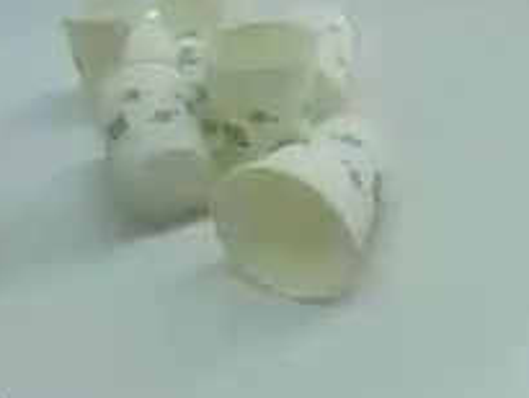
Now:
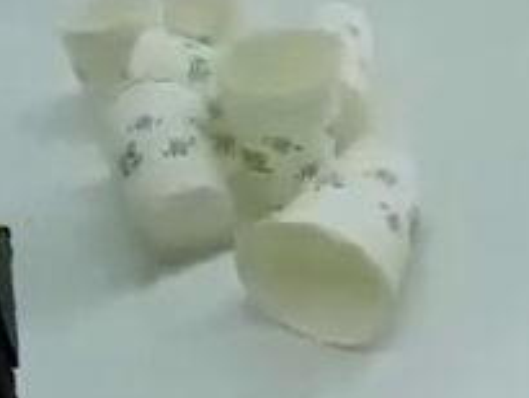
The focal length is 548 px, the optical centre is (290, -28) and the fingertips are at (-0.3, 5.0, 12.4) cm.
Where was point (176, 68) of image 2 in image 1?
[166, 53]
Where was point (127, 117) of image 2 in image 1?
[118, 90]
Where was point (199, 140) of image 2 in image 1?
[184, 114]
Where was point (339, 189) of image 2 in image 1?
[309, 151]
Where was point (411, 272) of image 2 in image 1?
[377, 234]
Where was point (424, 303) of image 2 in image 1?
[391, 267]
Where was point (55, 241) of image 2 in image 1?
[44, 208]
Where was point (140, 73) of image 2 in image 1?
[133, 59]
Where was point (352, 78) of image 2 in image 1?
[330, 69]
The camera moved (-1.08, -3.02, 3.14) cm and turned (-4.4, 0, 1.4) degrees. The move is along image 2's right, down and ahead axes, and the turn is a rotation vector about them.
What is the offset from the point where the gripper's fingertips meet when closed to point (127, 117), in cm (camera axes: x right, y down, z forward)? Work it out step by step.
Match in image 1: (118, 90)
Lens distortion: large, but it has little effect on this depth
With the camera's turn undone = (118, 90) rotated by (4.4, 0, -1.4) degrees = (123, 51)
Shift in y = 51 − 117 = -66 px
Pixels from centre = 51 − (-28) = 79 px
Depth = (focal length × move down − pixels from centre × move ahead) / shift = (548 × (-3.02) − 79 × 3.14) / (-66) = (-1654.96 − 248.06) / (-66) = -1903.02 / (-66) = 28.8 cm
Right of the camera ≈ -9.0 cm
Down from the camera ≈ 8.0 cm
From the fingertips = (right, down, depth) − fingertips = (-9.0, 8.0, 28.8) − (-0.3, 5.0, 12.4) = (-8.7, 3.0, 16.4) cm
Is that point where the fingertips would close? no
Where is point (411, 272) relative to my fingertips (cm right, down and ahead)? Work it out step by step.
Match in image 1: (377, 234)
Lens distortion: too large to triangulate
Depth by eye ≈ 24.0 cm
Right of the camera ≈ 6.1 cm
Down from the camera ≈ 15.0 cm
From the fingertips = (right, down, depth) − fingertips = (6.1, 15.0, 24.0) − (-0.3, 5.0, 12.4) = (6.4, 10.0, 11.6) cm
Is that point where the fingertips would close? no
